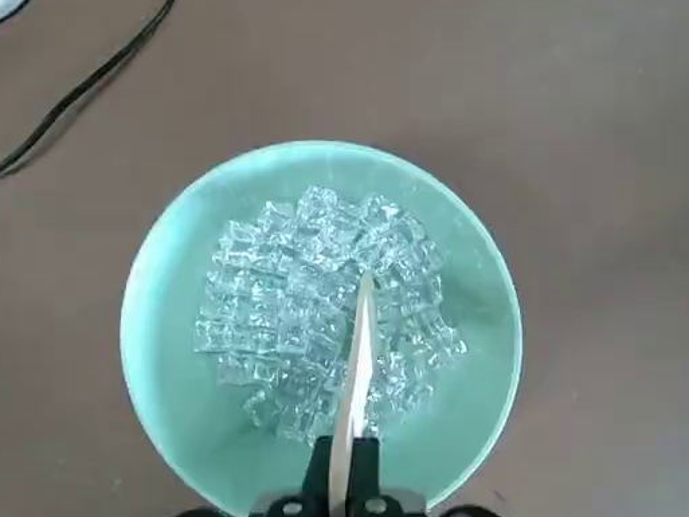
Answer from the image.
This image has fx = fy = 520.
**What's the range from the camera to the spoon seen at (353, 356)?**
Roughly 17.0 centimetres from the viewpoint.

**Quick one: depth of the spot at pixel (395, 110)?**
Roughly 34.0 centimetres from the viewpoint.

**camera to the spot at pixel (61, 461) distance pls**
About 38.0 centimetres from the camera.

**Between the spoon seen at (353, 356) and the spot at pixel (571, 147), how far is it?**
Approximately 23.9 centimetres.

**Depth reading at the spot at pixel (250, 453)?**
30.3 centimetres or so.

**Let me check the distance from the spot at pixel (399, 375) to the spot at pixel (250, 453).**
It's about 9.8 centimetres.

